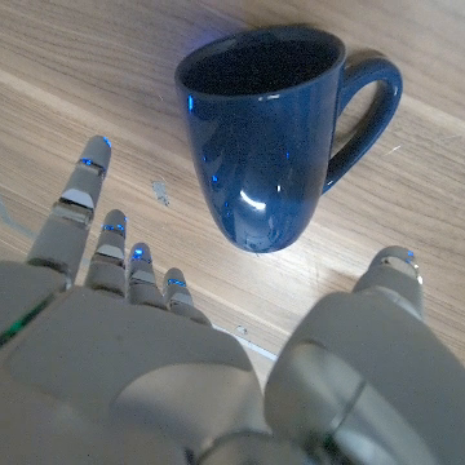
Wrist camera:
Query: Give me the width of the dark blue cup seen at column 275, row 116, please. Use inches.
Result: About 4.5 inches.
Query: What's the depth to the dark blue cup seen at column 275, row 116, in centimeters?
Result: Its depth is about 12.3 centimeters.
